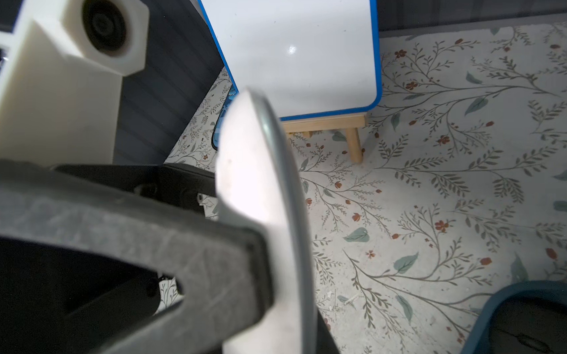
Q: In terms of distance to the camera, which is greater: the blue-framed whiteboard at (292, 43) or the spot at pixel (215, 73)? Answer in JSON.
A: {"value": "spot at pixel (215, 73)"}
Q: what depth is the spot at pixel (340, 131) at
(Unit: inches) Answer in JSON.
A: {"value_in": 16}
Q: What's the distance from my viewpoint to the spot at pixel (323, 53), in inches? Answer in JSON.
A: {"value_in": 11}
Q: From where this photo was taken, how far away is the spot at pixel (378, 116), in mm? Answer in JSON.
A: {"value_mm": 381}
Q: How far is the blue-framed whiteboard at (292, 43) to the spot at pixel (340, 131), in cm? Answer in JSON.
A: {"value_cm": 17}
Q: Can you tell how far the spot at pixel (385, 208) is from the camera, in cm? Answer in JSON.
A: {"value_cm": 32}
